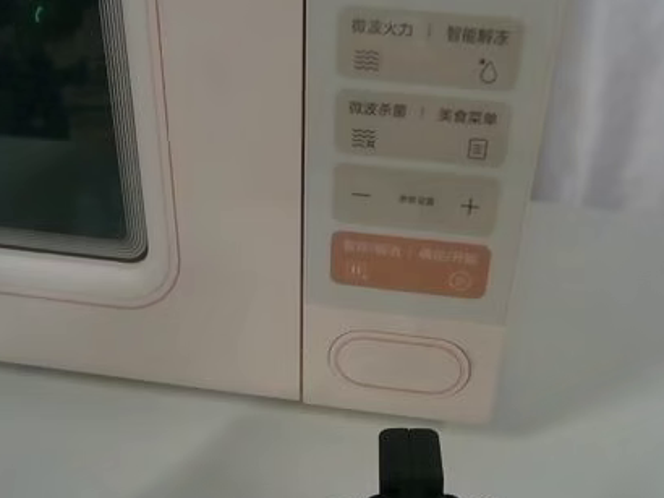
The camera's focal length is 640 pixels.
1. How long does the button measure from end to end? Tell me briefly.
About 56 mm.
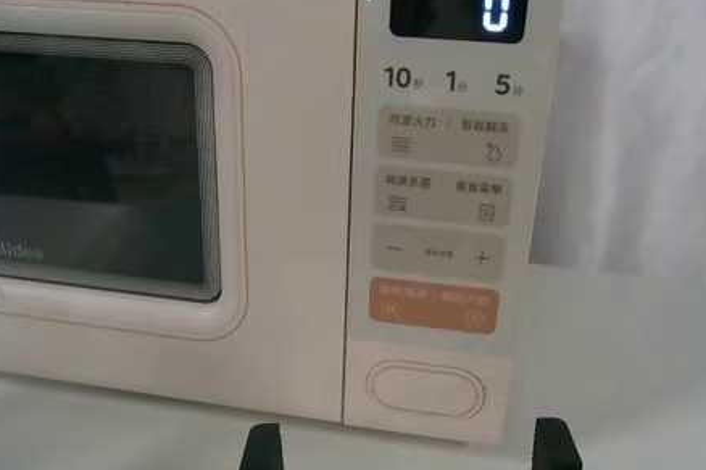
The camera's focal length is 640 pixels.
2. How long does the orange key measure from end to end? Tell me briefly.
About 56 mm.
